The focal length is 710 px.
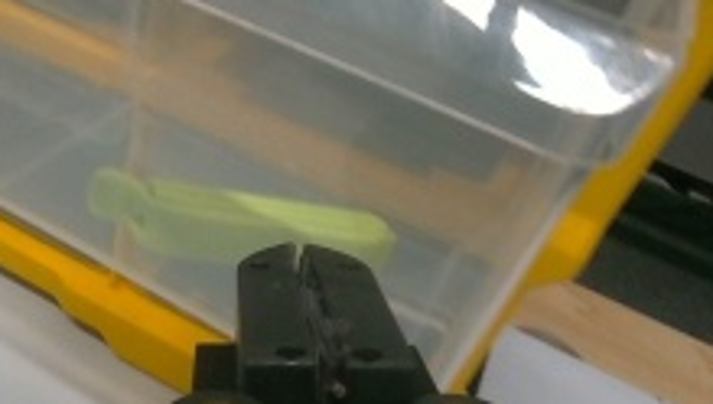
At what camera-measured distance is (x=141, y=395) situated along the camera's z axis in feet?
0.837

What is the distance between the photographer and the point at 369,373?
0.081m

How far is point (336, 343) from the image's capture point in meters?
0.087

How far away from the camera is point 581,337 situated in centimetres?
40.8

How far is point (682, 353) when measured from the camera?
0.431m

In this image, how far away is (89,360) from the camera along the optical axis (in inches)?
10.22

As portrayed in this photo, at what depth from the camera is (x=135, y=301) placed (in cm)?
25.9

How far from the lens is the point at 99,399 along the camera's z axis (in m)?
0.247

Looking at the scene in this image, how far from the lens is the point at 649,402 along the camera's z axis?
1.160 feet
